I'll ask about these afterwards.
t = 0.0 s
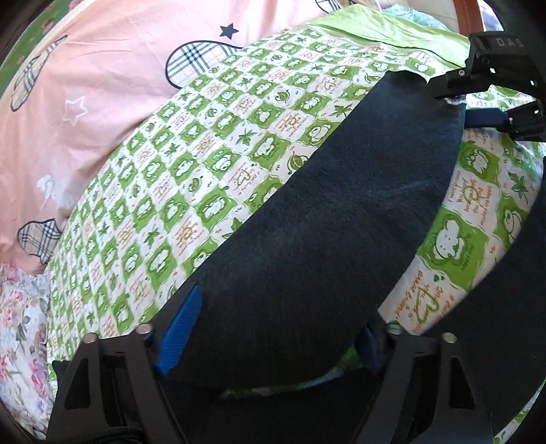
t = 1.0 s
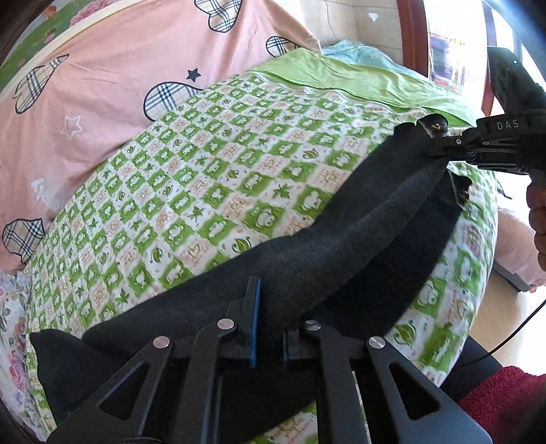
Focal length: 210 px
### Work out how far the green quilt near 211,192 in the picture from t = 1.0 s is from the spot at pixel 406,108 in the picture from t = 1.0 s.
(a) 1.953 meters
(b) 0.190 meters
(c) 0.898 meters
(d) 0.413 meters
d

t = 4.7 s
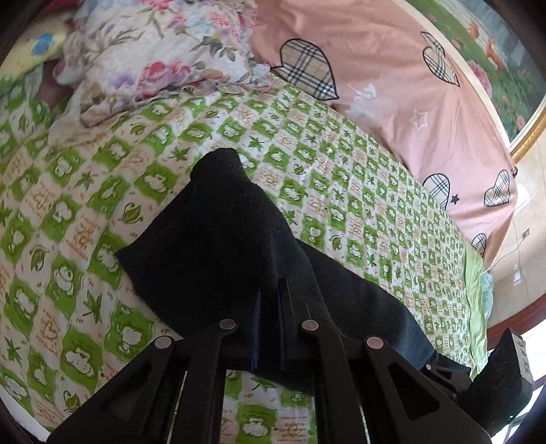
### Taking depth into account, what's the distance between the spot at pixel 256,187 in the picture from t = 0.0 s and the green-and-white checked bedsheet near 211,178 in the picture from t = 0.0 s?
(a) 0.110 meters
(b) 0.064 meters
b

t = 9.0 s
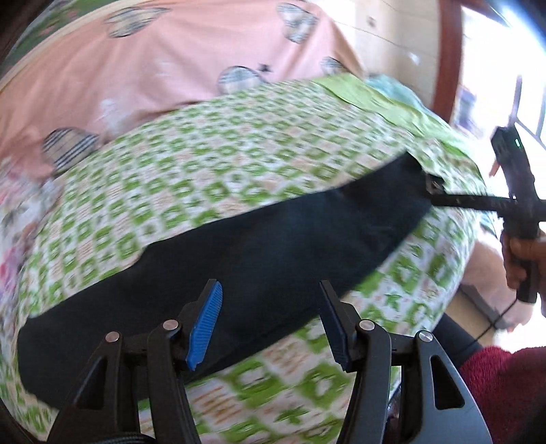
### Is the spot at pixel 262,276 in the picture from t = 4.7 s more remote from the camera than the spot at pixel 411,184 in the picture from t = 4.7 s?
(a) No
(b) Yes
a

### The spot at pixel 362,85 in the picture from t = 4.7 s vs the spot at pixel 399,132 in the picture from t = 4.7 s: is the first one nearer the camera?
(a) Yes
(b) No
a

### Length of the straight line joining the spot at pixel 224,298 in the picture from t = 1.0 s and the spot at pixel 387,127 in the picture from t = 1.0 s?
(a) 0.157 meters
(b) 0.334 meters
b

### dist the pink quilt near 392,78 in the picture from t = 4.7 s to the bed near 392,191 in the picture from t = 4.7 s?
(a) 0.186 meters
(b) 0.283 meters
b

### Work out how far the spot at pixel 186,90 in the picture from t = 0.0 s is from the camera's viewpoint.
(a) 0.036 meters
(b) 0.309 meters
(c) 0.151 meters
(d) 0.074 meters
b

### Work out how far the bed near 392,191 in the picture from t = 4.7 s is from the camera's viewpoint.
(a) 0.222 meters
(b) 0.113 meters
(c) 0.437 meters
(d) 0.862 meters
c

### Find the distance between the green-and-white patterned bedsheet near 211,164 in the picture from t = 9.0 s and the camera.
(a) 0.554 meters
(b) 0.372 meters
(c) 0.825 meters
b

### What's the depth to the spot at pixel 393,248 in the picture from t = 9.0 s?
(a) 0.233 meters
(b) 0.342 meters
a

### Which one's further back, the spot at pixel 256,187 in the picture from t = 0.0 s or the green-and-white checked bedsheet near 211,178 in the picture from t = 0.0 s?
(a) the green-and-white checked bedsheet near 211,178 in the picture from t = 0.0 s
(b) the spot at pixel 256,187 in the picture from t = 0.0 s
a

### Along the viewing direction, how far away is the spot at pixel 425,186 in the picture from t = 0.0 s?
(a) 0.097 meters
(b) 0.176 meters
a

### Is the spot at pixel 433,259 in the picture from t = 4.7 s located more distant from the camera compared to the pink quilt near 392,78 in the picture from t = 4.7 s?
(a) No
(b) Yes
b

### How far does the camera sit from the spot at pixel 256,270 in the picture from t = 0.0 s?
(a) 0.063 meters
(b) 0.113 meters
b

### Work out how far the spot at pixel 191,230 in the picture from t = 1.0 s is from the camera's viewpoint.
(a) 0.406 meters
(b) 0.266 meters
b

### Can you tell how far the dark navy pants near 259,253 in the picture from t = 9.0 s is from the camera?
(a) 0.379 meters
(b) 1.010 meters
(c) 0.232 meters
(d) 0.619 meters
c

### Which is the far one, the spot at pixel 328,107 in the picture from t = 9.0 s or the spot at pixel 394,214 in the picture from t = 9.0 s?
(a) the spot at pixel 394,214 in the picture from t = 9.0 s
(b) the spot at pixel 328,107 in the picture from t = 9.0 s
b

